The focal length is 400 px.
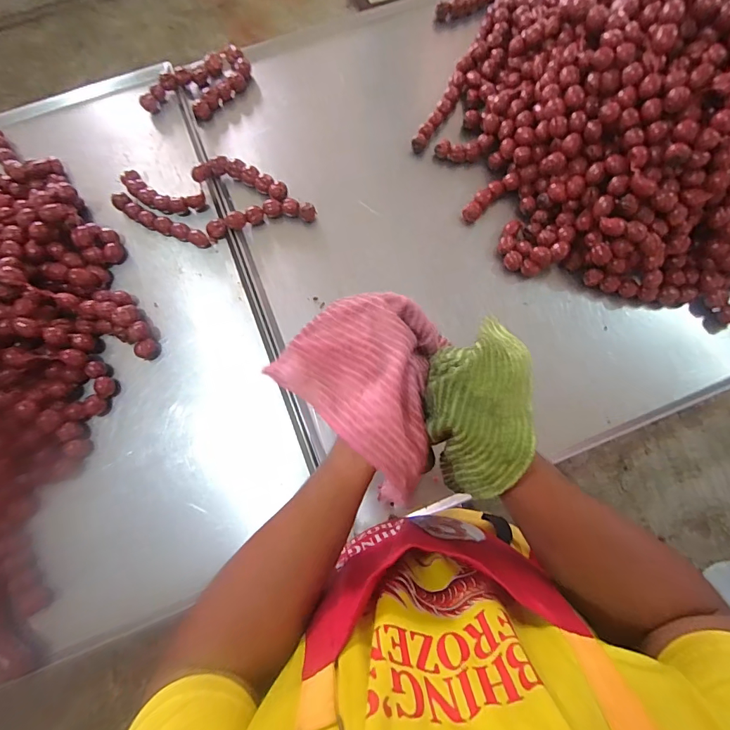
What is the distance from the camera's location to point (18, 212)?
755 mm

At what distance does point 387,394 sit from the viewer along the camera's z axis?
0.332 meters

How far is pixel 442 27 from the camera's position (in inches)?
40.01

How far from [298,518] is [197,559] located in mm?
388

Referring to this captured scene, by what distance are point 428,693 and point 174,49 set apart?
106.18 inches

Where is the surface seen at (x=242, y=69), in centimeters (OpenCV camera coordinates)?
(-27.5, -66.2, 90.5)

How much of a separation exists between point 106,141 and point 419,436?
3.329 ft

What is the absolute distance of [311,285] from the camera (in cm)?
80.4

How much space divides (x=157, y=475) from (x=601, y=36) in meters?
1.110

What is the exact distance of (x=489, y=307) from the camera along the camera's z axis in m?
0.784

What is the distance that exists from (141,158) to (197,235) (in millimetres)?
271

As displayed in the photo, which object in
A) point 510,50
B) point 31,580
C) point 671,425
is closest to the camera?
point 31,580

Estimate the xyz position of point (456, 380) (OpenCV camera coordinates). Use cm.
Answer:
(7.3, 1.3, 32.2)

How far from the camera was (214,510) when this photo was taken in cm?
69.1

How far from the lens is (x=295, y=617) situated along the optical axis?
372 mm

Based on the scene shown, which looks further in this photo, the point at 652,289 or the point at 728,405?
the point at 728,405

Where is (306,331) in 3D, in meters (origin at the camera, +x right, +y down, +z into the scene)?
(-0.053, -0.031, 0.370)

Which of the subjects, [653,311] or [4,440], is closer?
[4,440]

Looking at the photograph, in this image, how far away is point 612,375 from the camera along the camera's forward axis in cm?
78.1

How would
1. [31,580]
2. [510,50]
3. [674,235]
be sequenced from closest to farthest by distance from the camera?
[31,580] → [674,235] → [510,50]

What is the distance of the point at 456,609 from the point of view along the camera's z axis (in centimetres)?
32.6

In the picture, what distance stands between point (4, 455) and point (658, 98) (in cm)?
126.2

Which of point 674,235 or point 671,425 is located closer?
point 674,235
